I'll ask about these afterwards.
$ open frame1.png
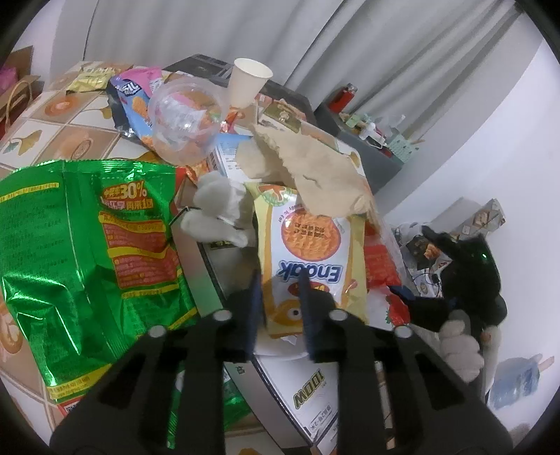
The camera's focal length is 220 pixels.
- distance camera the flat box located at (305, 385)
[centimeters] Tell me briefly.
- I'd say 11.2 centimetres.
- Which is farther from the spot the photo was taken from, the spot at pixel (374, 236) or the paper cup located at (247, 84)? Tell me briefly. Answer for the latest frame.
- Probably the paper cup located at (247, 84).
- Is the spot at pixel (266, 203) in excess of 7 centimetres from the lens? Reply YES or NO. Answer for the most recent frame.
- YES
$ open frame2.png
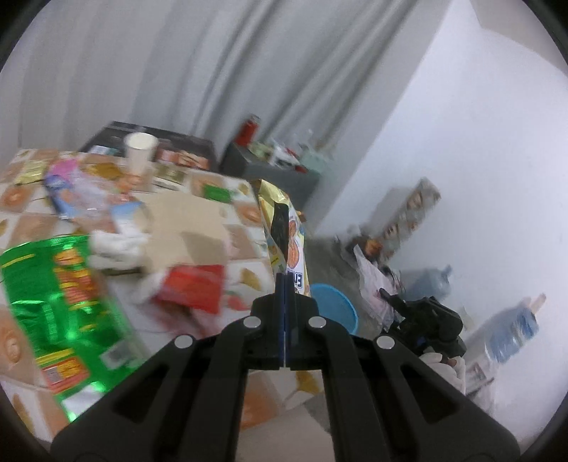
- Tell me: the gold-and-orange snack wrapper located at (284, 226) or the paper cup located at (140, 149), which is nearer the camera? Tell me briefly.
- The gold-and-orange snack wrapper, I think.
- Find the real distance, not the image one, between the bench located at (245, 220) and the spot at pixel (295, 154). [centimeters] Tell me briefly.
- approx 96.4 centimetres
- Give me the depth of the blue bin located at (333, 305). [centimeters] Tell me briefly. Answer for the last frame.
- Roughly 87.8 centimetres.
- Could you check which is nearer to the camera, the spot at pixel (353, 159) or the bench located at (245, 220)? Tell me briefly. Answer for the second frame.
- the bench located at (245, 220)
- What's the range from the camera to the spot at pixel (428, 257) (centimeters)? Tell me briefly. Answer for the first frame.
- Somewhere near 112.0 centimetres.
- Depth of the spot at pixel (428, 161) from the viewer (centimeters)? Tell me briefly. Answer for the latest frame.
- Maybe 139.2 centimetres.
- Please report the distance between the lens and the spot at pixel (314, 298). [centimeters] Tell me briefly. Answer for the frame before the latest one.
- It's 9.4 centimetres away.
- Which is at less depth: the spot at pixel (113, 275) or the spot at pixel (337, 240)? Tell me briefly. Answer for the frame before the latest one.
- The spot at pixel (113, 275), it seems.
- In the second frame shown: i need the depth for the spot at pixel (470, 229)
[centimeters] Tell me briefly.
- I'd say 112.6 centimetres.
